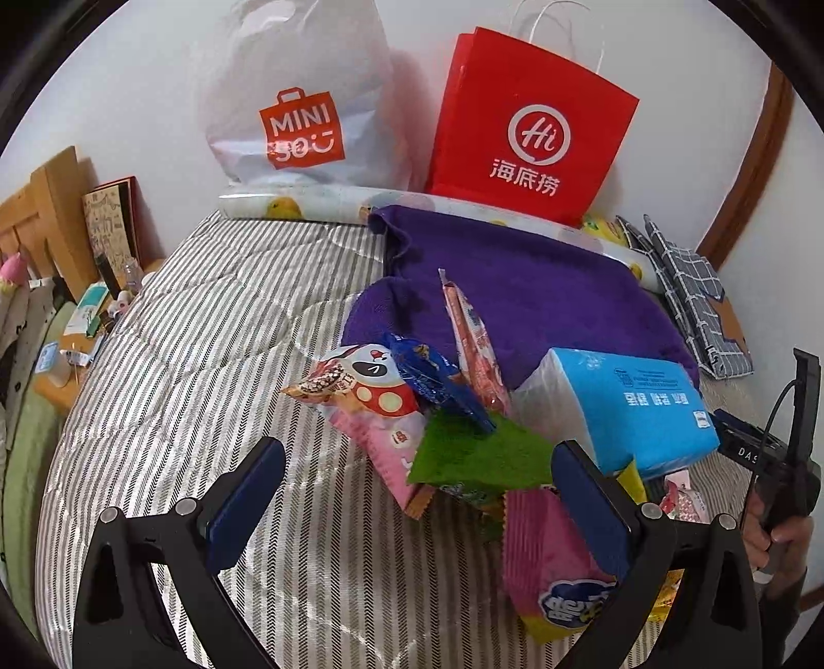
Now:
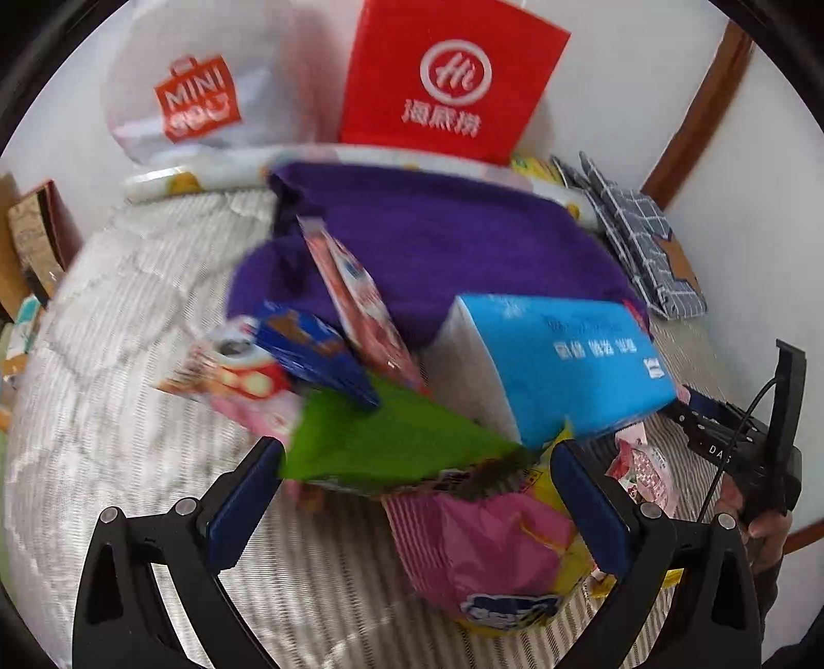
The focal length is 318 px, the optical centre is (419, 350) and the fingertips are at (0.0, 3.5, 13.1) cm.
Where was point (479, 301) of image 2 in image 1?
[568, 354]
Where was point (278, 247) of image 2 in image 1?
[391, 285]
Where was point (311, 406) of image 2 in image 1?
[432, 426]
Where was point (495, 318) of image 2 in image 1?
[581, 369]
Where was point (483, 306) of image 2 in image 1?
[572, 358]
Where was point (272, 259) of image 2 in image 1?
[387, 295]
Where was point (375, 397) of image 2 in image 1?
[493, 423]
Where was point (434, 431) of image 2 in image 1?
[536, 453]
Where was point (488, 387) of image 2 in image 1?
[572, 424]
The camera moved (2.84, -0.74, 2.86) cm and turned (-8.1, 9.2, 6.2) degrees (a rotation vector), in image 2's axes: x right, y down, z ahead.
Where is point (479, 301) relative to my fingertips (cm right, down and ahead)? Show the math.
Match in image 1: (568, 354)
Lens distortion: too large to triangulate
Depth by eye ≈ 15.8 cm
Right of the camera = (x − centre x) × depth ÷ focal length = (479 − 419) × 15.8 ÷ 318 = 3.0 cm
Down from the camera = (y − centre y) × depth ÷ focal length = (301 − 350) × 15.8 ÷ 318 = -2.4 cm
Offset = (right, down, depth) − fingertips = (3.0, -2.4, 15.8) − (0.0, 3.5, 13.1) = (3.0, -5.9, 2.7) cm
If I closed now, would that point be between the fingertips? no
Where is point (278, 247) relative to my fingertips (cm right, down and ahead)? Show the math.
Match in image 1: (391, 285)
Lens distortion: too large to triangulate
Depth by eye ≈ 17.5 cm
Right of the camera ≈ -8.7 cm
Down from the camera ≈ -6.4 cm
Offset = (right, down, depth) − fingertips = (-8.7, -6.4, 17.5) − (0.0, 3.5, 13.1) = (-8.7, -9.9, 4.4) cm
If I closed now, would that point be between the fingertips? no
